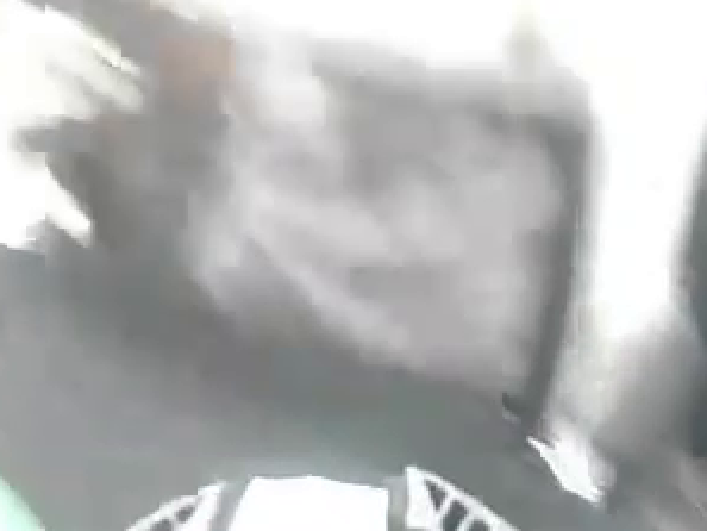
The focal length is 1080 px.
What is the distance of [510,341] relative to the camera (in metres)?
0.735

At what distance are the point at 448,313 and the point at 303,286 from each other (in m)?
0.107

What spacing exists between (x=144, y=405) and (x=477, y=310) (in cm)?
27.7

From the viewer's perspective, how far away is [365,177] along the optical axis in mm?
705

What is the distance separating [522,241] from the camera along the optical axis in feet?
2.257

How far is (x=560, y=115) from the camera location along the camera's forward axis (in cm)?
63.6

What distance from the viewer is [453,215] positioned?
2.284 ft

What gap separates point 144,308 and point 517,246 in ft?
0.792

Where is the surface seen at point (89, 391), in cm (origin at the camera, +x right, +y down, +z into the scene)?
(-13.2, 6.3, 53.8)

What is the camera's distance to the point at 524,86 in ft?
2.098

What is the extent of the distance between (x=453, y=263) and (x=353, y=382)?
0.167 m

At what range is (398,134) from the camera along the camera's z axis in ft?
2.223

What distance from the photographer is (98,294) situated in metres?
0.612

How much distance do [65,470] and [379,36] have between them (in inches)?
12.77

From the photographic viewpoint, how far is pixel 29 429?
507mm

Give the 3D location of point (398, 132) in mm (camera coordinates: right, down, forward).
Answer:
(28, -83, 676)

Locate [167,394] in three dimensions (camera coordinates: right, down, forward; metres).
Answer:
(-0.094, 0.065, 0.547)
